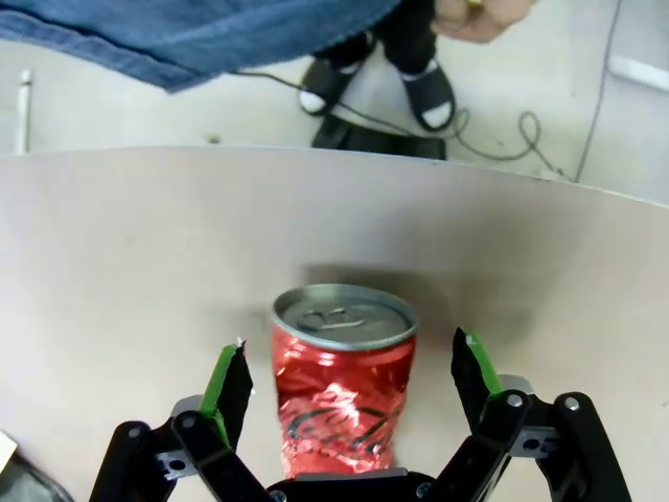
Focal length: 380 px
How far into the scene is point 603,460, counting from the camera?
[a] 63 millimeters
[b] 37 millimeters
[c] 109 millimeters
[a]
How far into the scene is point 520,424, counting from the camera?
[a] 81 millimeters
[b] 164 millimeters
[a]
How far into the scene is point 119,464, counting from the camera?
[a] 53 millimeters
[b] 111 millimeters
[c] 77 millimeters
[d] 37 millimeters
[c]
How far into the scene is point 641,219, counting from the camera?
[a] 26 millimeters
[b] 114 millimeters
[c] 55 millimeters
[b]
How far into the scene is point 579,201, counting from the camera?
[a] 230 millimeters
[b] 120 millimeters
[b]
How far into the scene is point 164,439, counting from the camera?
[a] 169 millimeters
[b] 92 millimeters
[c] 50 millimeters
[b]
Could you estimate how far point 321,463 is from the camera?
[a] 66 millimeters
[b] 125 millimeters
[b]
